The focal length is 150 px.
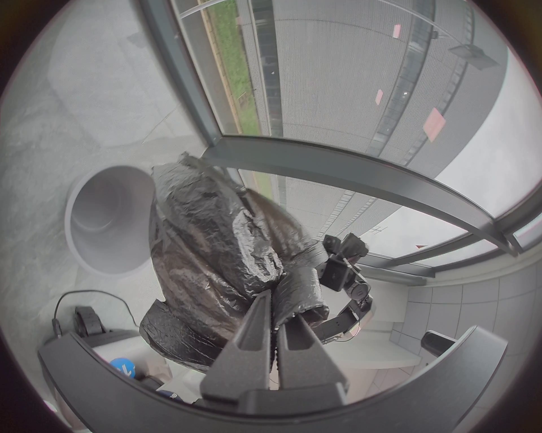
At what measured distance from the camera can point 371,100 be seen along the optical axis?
1.110 ft

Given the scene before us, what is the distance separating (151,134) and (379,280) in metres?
2.93

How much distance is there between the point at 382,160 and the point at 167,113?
893mm

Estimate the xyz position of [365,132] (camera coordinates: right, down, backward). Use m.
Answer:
(0.365, -0.330, -0.455)

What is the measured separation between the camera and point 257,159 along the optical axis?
0.58 meters

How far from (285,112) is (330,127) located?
186 mm

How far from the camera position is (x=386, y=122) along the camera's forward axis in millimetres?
386

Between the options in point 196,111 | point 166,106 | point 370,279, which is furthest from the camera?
point 370,279

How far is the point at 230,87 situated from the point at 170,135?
29.1 centimetres

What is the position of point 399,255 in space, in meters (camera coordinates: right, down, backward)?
(1.709, 0.522, -1.533)

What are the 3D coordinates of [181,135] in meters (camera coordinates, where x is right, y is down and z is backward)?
(-0.367, -0.331, -0.482)

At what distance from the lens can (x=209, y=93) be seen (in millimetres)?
459

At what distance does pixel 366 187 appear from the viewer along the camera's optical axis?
0.51 meters

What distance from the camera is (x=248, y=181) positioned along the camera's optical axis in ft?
3.42

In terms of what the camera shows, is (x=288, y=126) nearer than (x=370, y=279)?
Yes

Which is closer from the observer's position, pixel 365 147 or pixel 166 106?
pixel 166 106

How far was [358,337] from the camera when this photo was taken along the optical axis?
174.0 centimetres

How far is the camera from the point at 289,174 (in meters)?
0.59

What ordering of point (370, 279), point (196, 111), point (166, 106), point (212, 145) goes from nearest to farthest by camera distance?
point (166, 106), point (196, 111), point (212, 145), point (370, 279)

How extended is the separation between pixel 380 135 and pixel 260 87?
491 millimetres

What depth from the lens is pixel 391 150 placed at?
1.571ft

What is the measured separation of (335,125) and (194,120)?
22.79 inches

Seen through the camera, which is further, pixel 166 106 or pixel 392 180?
pixel 392 180
